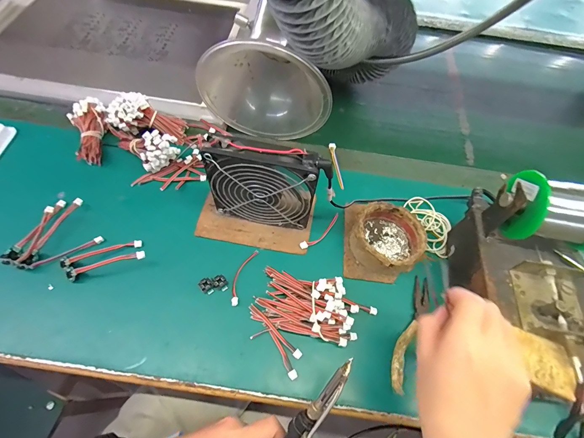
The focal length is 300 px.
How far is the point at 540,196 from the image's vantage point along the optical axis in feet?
0.913

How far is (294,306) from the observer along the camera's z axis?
329mm

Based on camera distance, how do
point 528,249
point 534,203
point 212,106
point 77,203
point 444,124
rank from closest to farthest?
point 534,203 → point 528,249 → point 77,203 → point 212,106 → point 444,124

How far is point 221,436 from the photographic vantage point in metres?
0.263

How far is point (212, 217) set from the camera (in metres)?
0.386

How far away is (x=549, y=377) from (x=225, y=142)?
359 mm

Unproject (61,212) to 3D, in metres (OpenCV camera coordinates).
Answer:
(-0.285, -0.009, 0.365)

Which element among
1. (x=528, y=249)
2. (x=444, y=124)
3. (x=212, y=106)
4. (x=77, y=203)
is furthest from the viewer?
(x=444, y=124)

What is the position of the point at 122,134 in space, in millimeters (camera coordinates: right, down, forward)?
(-251, -125, 436)

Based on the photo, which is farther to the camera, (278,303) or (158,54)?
(158,54)

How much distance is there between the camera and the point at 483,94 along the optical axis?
566mm

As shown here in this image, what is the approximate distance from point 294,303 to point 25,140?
454 mm

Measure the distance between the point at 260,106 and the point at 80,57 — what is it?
1.459 feet

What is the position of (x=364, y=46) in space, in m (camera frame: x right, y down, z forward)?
(0.093, -0.221, 0.378)

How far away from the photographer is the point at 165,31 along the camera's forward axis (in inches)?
23.16

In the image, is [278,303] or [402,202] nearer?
[278,303]

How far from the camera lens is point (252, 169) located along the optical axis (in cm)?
30.0

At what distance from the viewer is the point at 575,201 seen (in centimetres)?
28.5

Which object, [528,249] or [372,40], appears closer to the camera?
[528,249]

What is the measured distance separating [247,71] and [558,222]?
16.28 inches

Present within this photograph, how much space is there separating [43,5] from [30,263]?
0.557m

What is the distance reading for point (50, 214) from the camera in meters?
0.357

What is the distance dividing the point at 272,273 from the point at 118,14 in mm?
644
